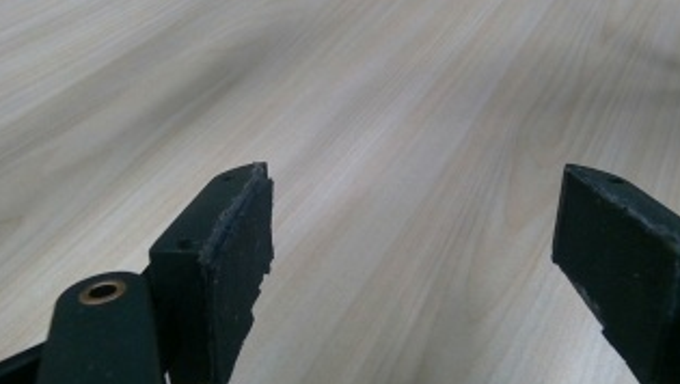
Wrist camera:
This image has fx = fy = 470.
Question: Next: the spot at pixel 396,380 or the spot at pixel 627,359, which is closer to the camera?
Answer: the spot at pixel 627,359

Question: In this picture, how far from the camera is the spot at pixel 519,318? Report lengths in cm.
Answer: 16.1 cm

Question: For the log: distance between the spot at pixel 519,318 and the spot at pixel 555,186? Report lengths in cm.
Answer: 6.5 cm

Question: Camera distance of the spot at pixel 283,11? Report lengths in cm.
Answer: 28.3 cm

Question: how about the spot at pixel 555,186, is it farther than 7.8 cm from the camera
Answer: yes

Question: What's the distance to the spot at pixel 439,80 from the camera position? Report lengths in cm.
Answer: 24.0 cm

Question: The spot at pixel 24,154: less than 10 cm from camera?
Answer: no

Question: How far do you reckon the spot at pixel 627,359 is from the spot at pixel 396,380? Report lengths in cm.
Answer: 8.6 cm

